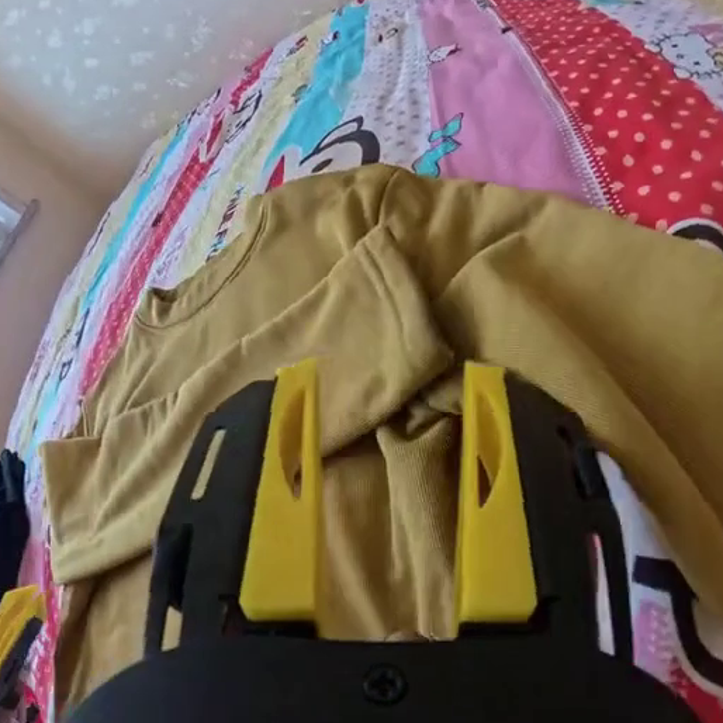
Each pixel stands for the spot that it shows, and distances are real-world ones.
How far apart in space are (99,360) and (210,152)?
1.425 feet

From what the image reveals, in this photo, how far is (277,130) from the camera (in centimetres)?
50.7

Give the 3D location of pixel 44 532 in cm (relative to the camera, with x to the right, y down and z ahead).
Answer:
(-45.2, 23.2, 41.9)

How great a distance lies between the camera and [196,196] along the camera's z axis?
0.571m

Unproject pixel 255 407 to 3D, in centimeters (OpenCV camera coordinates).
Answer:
(-2.7, 1.1, 9.8)

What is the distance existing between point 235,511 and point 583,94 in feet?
1.119

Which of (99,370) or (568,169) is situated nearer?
(568,169)

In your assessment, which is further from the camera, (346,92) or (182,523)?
(346,92)

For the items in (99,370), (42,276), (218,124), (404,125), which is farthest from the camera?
(42,276)

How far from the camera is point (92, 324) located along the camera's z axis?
616 millimetres

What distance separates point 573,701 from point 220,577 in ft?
0.200

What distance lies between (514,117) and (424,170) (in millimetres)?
86

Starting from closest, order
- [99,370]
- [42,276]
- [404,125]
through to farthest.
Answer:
[404,125]
[99,370]
[42,276]

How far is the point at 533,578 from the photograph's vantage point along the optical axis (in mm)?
59

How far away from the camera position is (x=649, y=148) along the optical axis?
182mm

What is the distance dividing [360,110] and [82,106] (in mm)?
1290

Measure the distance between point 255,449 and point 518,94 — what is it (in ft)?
1.132

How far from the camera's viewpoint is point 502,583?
59 millimetres

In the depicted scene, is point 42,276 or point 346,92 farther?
point 42,276

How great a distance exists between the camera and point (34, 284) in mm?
1137

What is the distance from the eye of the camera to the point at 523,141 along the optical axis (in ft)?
0.810

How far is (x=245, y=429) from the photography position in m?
0.092

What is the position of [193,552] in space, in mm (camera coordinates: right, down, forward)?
(-33, 36, 66)
